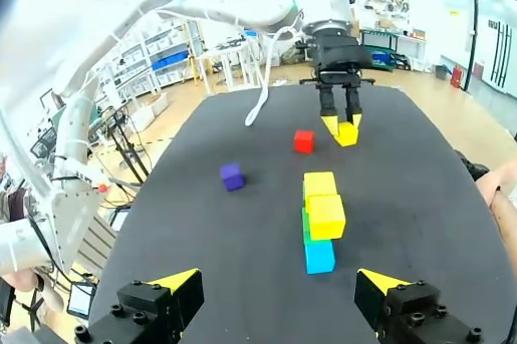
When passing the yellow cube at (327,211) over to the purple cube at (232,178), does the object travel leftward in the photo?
Yes
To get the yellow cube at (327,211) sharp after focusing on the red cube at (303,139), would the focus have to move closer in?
Yes
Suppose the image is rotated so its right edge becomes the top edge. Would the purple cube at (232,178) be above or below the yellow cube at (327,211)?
Below
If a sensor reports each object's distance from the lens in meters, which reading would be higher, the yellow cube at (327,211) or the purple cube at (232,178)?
The purple cube
